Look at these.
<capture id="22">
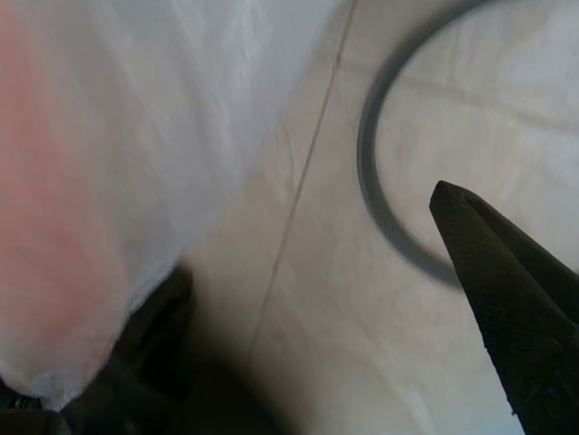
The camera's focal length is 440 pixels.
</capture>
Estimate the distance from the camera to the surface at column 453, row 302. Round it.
0.43 m.
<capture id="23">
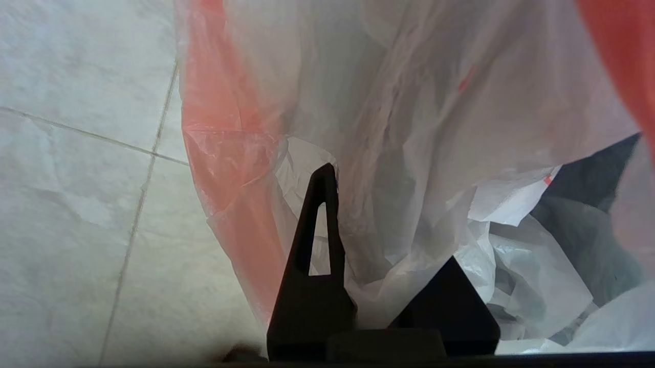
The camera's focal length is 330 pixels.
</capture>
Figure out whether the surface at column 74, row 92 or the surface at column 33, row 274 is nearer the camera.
The surface at column 74, row 92.
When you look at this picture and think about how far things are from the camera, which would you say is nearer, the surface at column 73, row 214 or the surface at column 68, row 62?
The surface at column 68, row 62.
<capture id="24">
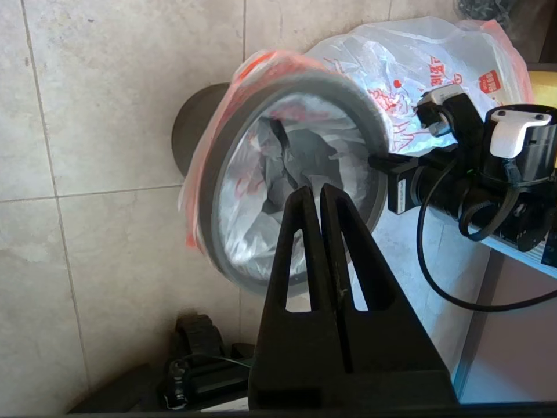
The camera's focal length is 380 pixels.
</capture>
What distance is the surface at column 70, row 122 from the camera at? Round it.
0.57 m.
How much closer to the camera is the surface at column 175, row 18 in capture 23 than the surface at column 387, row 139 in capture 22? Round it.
0.10 m.
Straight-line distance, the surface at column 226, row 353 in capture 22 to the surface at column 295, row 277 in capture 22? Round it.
0.15 m.
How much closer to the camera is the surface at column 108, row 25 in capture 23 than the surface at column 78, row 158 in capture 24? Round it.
0.31 m.
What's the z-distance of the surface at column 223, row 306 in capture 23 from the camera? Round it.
0.46 m.
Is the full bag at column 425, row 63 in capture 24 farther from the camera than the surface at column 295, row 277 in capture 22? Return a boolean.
True
